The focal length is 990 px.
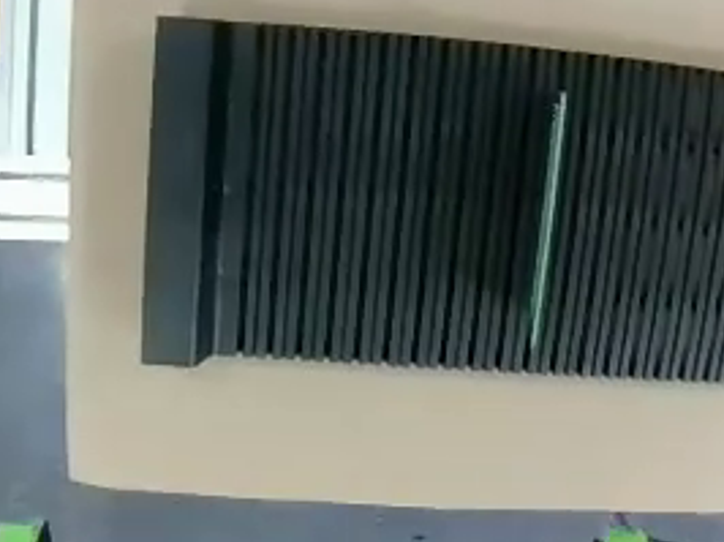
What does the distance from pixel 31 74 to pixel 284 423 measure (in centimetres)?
29.5

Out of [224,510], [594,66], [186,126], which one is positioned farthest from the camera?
[224,510]

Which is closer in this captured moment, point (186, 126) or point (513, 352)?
point (186, 126)

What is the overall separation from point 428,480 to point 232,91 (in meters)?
0.254

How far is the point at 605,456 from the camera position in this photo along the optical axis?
1.888ft

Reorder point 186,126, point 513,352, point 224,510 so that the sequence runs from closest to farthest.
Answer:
point 186,126, point 513,352, point 224,510

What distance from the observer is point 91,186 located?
0.515 meters

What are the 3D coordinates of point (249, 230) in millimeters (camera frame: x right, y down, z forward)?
(-59, -21, 507)

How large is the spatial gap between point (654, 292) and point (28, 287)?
3.696ft

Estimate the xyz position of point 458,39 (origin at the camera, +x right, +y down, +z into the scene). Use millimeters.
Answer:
(51, -120, 496)

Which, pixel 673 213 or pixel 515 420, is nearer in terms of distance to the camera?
pixel 673 213

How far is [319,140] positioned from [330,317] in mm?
95

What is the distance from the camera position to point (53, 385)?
146.7 cm

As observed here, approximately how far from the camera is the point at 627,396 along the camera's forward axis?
567mm

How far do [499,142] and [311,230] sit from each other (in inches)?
4.31

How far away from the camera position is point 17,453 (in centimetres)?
148.6

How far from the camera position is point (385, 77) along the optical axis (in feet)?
1.627

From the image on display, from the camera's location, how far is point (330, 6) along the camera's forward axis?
505 millimetres

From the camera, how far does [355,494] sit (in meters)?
0.567

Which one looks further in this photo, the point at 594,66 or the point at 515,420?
the point at 515,420

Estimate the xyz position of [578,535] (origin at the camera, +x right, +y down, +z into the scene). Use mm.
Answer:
(373, 449, 1598)

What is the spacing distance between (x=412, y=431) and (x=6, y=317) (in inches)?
41.43

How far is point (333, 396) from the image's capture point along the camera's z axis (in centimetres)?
55.2
